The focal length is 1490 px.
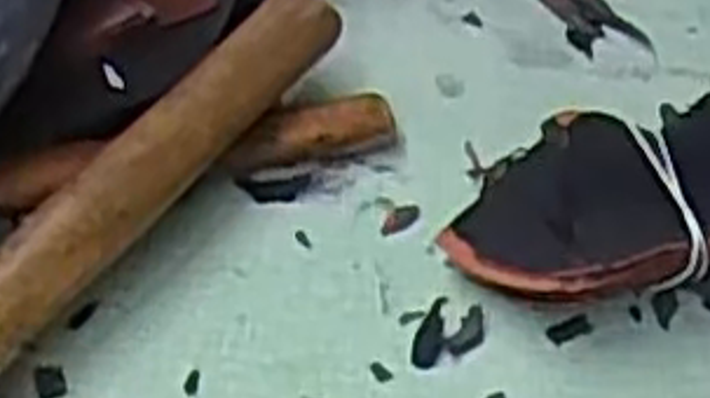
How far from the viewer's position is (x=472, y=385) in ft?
1.763

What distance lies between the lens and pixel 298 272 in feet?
1.855

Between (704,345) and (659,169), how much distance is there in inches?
2.75

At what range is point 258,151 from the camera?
0.591 meters

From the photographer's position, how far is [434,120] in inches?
24.54

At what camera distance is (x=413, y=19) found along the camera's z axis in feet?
2.156

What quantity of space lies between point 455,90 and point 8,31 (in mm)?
198

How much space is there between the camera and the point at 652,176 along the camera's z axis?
581 mm

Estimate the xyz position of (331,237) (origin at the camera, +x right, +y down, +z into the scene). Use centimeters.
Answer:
(-0.9, 1.5, 57.8)

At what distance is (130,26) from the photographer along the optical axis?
0.575m

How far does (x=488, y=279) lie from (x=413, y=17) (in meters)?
0.154

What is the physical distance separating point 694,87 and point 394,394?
0.217 m

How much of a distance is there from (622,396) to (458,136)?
0.444ft

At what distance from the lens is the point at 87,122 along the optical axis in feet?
1.893

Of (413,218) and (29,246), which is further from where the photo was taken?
(413,218)

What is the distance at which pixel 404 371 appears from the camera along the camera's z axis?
0.538m

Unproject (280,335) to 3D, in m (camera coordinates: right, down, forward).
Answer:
(-0.028, 0.051, 0.546)

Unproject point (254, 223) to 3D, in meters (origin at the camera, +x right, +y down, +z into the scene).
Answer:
(-0.039, 0.010, 0.579)

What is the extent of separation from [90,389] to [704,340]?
23.1 centimetres

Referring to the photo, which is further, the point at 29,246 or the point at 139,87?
the point at 139,87
